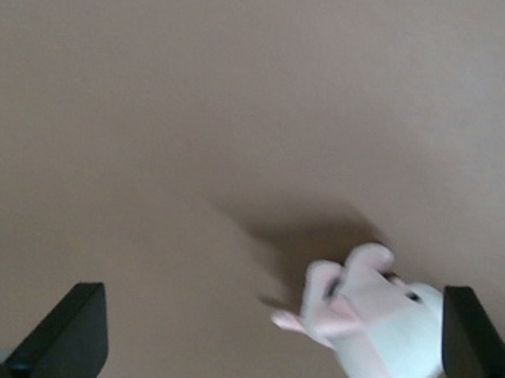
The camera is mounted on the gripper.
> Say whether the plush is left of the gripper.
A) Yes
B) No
B
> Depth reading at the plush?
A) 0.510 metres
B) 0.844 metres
A
